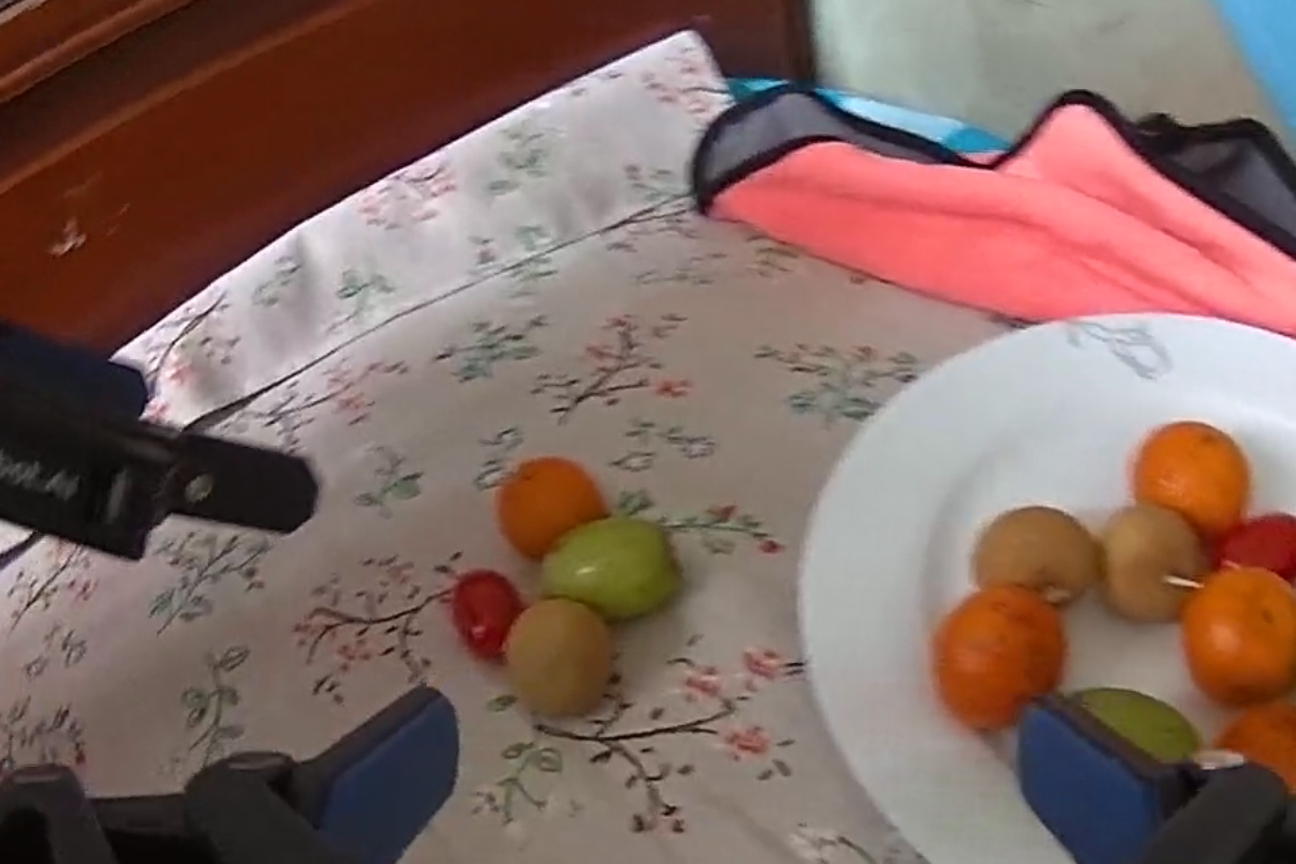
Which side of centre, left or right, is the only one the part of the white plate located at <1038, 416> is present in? right
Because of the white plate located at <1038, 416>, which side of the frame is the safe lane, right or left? left
